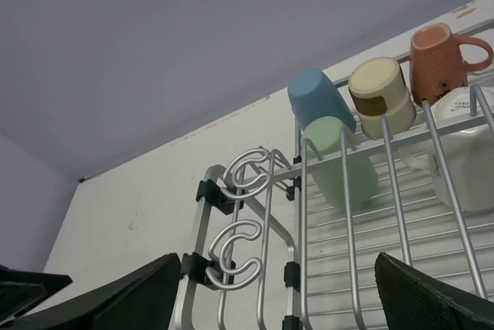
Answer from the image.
Centering the tool tip on the pale green cup seen at (323, 131) calls for a sideways translation of 5.2 centimeters right.
The Euclidean distance from the gripper fingertips to the white cup seen at (479, 171) is 26.0 centimeters.
Ignoring sideways offset, the pale green cup seen at (323, 131) is ahead of the fingertips along the gripper's pointing direction by 22.6 centimeters.
Laterally, the handle seen at (462, 38) lies away from the gripper tips by 22.1 centimeters right.
The handle seen at (462, 38) lies ahead of the gripper tips, along the gripper axis, by 32.7 centimeters.
The remaining forward travel before the fingers are even with the salmon-pink cup seen at (439, 69) is 30.7 centimeters.
Centering the tool tip on the salmon-pink cup seen at (439, 69) calls for a sideways translation of 19.8 centimeters right.
